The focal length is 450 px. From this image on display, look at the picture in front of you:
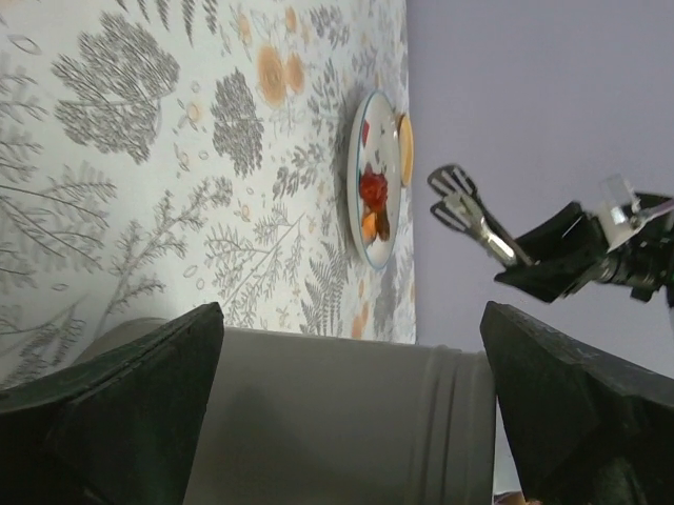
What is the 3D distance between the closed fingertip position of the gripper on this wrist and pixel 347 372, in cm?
2.4

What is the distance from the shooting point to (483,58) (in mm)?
729

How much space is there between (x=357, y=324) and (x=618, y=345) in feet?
1.926

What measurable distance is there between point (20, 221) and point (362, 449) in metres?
0.136

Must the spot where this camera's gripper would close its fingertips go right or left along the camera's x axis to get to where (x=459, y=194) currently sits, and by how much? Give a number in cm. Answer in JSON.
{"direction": "right", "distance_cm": 12.6}

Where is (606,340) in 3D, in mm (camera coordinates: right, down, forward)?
(510, 167, 824)

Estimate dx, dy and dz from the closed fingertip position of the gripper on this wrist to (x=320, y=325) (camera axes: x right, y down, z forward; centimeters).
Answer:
(-2.1, 4.8, 27.7)

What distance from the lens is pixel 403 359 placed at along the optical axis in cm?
13.0

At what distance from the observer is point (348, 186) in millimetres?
446

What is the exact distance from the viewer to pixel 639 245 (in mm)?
521

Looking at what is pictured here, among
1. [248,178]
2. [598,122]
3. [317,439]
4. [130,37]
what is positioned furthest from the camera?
[598,122]

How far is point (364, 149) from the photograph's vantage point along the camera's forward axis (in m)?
0.509

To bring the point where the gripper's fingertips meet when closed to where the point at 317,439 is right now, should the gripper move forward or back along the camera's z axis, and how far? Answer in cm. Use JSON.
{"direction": "back", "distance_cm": 3.1}

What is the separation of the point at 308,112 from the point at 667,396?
34.9 cm

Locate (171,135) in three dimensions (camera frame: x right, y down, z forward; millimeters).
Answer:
(-81, -57, 226)

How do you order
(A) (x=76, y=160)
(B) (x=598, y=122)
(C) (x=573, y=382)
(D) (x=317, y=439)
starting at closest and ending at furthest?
(C) (x=573, y=382)
(D) (x=317, y=439)
(A) (x=76, y=160)
(B) (x=598, y=122)

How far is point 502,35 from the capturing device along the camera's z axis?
70.8cm

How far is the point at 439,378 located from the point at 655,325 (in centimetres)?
86.4

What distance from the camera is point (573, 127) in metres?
0.722

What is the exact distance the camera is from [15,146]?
0.509ft

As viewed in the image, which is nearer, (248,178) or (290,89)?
(248,178)

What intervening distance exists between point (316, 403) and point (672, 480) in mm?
84

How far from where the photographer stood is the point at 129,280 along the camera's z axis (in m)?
0.203

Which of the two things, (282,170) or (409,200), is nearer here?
(282,170)

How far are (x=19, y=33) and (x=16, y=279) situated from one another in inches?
3.22

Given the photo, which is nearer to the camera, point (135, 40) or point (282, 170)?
point (135, 40)

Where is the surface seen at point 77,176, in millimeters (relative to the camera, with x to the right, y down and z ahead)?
(-99, -29, 178)
